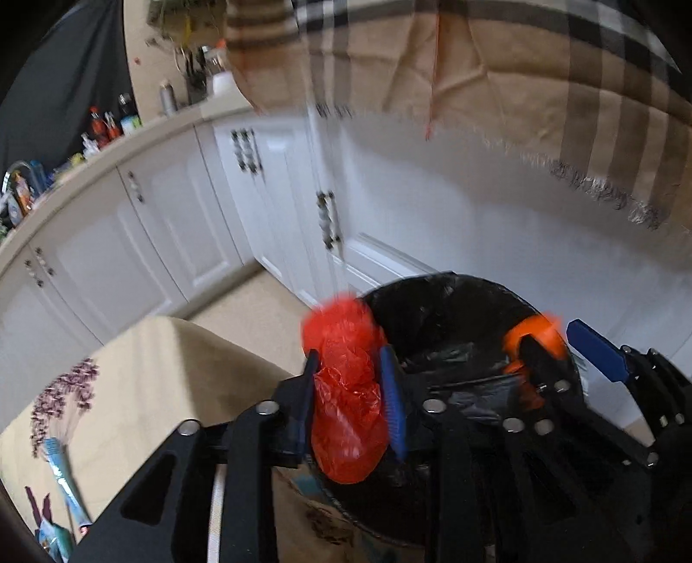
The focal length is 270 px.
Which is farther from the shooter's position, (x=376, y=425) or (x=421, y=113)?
(x=421, y=113)

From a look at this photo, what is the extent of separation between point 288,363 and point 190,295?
1.760ft

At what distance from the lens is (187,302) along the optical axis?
97.9cm

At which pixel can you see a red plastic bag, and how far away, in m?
(346, 390), 0.089 m

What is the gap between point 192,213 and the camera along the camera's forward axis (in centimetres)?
80.9

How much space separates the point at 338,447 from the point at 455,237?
0.927ft

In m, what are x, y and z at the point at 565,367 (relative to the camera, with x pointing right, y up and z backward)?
(0.099, -0.035, -0.088)

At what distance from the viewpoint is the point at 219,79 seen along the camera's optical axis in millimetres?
690

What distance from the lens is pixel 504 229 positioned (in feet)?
0.79

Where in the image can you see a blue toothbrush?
[61,472]

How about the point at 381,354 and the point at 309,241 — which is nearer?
the point at 381,354

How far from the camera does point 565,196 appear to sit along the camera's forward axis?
168mm

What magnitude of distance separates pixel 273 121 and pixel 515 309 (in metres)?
0.52

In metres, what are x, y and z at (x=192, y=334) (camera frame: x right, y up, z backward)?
(-0.132, -0.037, -0.191)

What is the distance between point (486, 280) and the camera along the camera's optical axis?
0.894 ft

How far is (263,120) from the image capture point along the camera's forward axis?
0.46 m

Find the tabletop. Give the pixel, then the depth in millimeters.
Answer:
(143, 373), 146 millimeters

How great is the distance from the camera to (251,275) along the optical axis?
116.0 centimetres

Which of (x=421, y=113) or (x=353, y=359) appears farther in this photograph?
(x=421, y=113)
